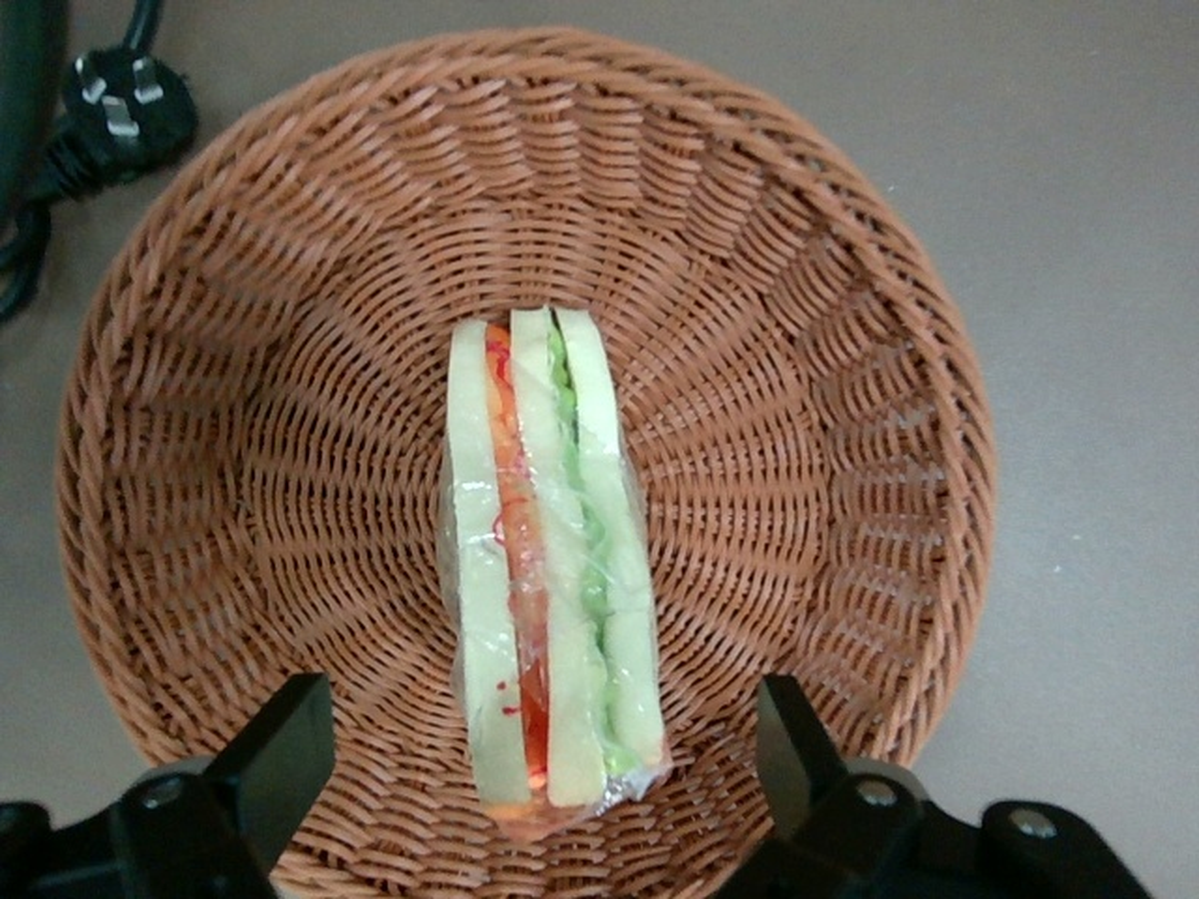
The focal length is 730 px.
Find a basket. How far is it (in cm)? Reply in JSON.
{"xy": [242, 375], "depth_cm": 25.9}
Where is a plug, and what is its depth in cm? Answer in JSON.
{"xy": [126, 103], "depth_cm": 24.0}
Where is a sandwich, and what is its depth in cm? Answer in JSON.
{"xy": [546, 585], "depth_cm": 18.0}
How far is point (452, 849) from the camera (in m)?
0.260
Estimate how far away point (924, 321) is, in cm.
21.1
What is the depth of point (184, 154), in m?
0.264
